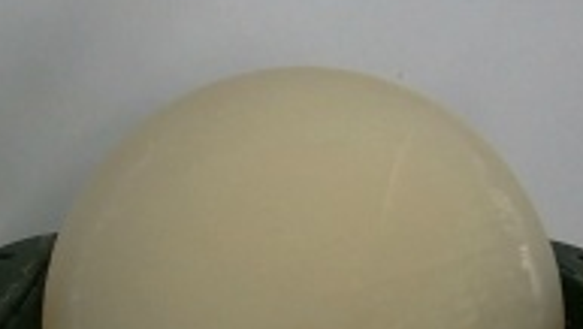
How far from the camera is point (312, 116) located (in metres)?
0.079

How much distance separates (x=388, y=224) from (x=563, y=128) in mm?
95

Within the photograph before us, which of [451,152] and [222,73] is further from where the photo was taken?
[222,73]

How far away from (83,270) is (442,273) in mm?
42

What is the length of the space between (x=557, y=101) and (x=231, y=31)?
0.075m

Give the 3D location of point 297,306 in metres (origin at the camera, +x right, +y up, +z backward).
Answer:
(0.001, -0.016, -0.072)

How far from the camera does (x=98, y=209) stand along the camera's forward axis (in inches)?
3.03

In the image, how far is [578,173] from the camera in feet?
0.502

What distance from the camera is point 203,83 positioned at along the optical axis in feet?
0.469

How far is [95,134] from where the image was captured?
0.137 m

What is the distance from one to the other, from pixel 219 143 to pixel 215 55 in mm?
71

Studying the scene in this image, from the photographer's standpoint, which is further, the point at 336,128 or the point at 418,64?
the point at 418,64

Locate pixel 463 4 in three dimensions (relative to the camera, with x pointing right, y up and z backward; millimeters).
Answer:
(38, 35, -156)

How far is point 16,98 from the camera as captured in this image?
5.35 inches

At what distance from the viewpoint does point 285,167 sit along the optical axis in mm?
76

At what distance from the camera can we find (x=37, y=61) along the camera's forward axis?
13.8cm

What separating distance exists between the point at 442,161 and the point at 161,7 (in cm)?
8.7

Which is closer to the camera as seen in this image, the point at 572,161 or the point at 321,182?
the point at 321,182

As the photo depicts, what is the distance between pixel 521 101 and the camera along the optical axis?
6.07 inches

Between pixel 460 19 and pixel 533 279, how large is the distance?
0.090 m

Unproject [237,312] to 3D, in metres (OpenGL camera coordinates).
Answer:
(-0.006, -0.017, -0.072)
